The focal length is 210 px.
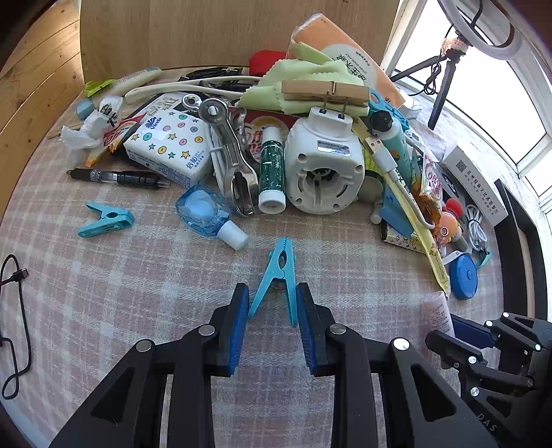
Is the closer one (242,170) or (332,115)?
(332,115)

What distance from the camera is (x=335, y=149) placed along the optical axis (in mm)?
122

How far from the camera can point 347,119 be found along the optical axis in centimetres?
12.2

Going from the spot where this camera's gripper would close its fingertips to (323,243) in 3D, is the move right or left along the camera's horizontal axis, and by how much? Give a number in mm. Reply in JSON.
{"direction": "right", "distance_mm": 40}

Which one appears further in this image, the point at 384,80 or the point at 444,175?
the point at 444,175

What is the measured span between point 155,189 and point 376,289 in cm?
20.3

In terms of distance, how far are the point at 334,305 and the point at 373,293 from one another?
0.035 metres

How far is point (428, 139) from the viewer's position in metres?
0.259

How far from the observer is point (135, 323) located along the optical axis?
4.70 inches

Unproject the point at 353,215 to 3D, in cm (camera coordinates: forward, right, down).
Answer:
(17.5, 7.0, -1.6)

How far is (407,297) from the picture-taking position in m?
0.152

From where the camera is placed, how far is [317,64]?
0.129m

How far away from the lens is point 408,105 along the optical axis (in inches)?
9.90

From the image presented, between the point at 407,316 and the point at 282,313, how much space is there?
0.110 metres

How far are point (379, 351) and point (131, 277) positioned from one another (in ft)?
0.531

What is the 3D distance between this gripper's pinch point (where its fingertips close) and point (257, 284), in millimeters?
16

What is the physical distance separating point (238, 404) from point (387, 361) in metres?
0.106

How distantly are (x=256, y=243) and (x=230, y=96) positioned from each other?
0.157 m

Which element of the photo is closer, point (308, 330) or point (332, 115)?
point (308, 330)

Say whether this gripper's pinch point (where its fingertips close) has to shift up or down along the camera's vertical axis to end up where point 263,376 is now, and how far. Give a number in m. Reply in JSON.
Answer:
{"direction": "down", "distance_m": 0.060}

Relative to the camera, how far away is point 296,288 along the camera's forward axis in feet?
0.390

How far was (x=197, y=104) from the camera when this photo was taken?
0.541ft

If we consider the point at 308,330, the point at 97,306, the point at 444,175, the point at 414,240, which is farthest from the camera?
the point at 444,175

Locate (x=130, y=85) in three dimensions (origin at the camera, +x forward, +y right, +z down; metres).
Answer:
(0.204, -0.213, -0.223)

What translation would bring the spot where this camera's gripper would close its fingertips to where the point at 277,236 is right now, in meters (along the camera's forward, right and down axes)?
(0.028, 0.004, -0.033)

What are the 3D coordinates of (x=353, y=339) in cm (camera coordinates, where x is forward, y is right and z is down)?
(6.9, 3.1, 4.0)

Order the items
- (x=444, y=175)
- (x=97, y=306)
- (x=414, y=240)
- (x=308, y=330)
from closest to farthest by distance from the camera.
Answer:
(x=308, y=330) < (x=97, y=306) < (x=414, y=240) < (x=444, y=175)
